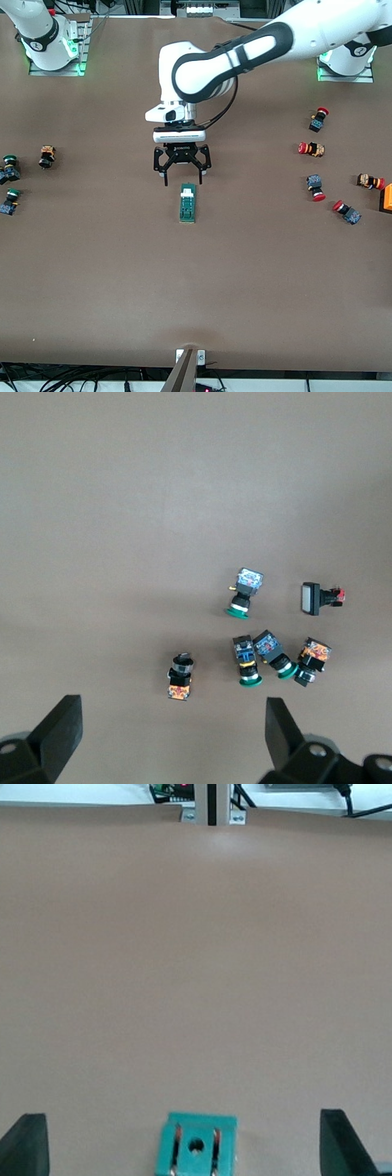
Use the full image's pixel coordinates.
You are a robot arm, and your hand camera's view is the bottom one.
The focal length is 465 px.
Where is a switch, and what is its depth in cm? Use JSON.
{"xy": [193, 1171], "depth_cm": 23.7}
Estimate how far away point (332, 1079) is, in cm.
32.2
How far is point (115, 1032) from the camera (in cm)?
35.0
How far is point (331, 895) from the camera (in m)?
0.458
